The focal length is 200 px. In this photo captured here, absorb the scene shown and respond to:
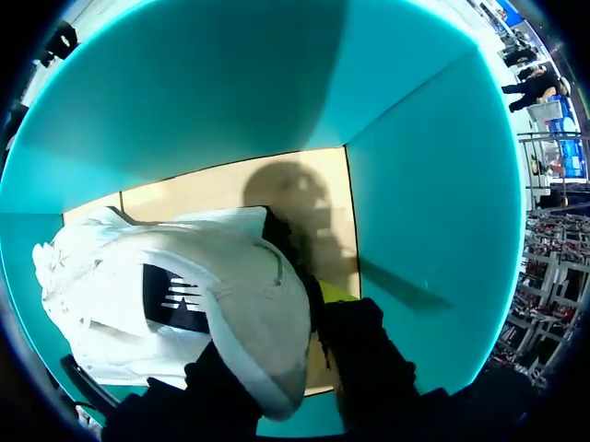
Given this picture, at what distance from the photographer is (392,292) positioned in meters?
0.11

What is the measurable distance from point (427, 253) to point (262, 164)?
126 mm

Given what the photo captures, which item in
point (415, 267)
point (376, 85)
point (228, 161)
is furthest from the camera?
point (228, 161)

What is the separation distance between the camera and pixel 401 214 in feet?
0.32

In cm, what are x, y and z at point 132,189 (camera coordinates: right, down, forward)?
(-15.0, -2.0, 12.7)

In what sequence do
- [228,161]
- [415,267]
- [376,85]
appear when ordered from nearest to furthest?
[376,85] < [415,267] < [228,161]

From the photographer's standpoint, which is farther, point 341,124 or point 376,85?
point 341,124

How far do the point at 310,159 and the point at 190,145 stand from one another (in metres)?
0.09

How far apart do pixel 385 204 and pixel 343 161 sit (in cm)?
6.0

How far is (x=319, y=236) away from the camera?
0.512 ft

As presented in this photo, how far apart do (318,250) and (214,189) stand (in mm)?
96

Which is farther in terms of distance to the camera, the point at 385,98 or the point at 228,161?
the point at 228,161

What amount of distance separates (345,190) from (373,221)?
0.04 meters

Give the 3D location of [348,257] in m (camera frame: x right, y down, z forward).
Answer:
(0.042, 0.039, 0.161)

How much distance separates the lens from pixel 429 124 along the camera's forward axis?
0.06 meters

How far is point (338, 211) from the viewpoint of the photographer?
0.517 ft

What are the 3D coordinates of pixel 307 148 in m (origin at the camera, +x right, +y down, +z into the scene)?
(0.006, -0.048, 0.142)

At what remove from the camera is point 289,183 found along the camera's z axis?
149mm

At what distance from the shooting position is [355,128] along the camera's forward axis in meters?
0.11

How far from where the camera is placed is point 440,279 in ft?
0.23

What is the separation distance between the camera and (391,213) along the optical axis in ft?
0.35

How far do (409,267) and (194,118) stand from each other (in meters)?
0.13
